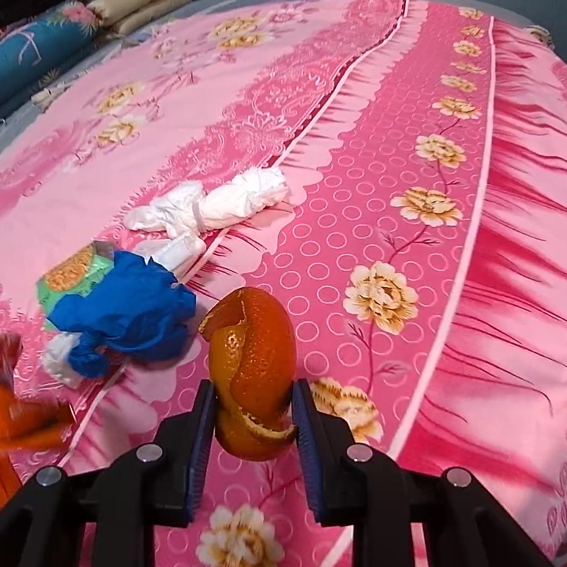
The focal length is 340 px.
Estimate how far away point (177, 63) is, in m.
0.55
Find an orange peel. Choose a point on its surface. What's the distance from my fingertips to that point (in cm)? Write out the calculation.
Where the fingertips would meet: pixel (257, 396), depth ≈ 12.9 cm
Orange peel: pixel (252, 363), depth ≈ 11.5 cm
Ahead = object depth - fingertip depth = 11.5 - 12.9 = -1.4 cm
Right of the fingertips ≈ -0.2 cm
Down from the fingertips ≈ -1.6 cm
Straight-line distance = sqrt(ahead^2 + right^2 + down^2) = sqrt((-1.4)^2 + (-0.2)^2 + (-1.6)^2) = 2.1 cm
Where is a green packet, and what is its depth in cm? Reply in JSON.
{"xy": [71, 276], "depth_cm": 23.0}
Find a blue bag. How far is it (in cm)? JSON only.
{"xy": [132, 309], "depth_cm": 19.7}
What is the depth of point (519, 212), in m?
0.20
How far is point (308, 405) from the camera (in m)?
0.10
